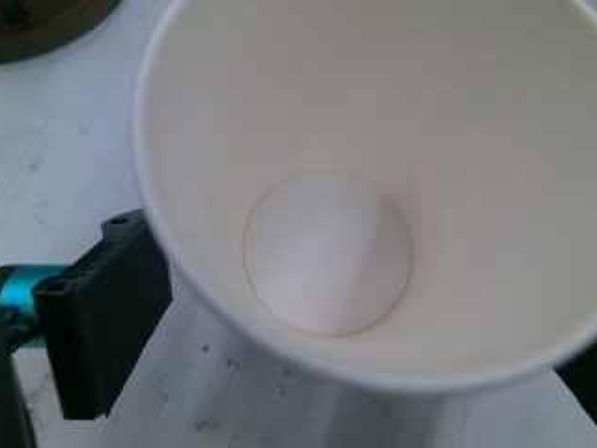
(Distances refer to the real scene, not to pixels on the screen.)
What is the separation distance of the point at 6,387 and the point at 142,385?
71mm

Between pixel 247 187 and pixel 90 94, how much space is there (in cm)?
8.0

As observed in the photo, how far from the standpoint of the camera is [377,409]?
0.12 metres

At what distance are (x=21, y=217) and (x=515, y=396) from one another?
0.16 metres

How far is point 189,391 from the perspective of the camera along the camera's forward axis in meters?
0.12

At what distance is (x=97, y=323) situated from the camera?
0.223ft

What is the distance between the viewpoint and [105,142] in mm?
138

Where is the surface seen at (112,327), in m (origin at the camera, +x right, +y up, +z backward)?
(-0.034, -0.019, -0.073)

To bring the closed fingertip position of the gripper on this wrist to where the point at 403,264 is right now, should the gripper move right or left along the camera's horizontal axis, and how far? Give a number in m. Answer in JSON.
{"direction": "right", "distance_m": 0.025}

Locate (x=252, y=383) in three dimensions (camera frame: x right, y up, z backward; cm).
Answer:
(-1.3, -4.6, -11.7)

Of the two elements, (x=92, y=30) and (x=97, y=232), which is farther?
(x=92, y=30)

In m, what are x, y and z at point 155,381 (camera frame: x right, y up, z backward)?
(-0.041, -0.045, -0.115)

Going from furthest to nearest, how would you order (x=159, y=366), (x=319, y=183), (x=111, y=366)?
1. (x=319, y=183)
2. (x=159, y=366)
3. (x=111, y=366)

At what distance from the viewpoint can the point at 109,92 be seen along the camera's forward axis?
0.14m

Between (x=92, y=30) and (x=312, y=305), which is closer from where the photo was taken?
(x=312, y=305)

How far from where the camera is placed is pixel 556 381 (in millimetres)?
122

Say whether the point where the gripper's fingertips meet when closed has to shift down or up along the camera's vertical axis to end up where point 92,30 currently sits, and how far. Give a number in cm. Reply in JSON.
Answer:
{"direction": "up", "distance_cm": 8.1}

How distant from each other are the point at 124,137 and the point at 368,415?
0.391 feet

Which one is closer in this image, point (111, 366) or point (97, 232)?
point (111, 366)

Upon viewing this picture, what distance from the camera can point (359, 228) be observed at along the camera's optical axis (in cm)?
13.4

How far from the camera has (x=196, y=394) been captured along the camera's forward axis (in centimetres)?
11.5

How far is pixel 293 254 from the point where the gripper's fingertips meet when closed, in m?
0.02

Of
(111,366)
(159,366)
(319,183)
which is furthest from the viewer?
(319,183)

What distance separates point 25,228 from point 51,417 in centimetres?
5.7

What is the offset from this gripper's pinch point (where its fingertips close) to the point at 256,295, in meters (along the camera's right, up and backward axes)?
(-0.021, -0.015, -0.010)

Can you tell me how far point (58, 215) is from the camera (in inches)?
5.07

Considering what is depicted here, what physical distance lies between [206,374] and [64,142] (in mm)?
91
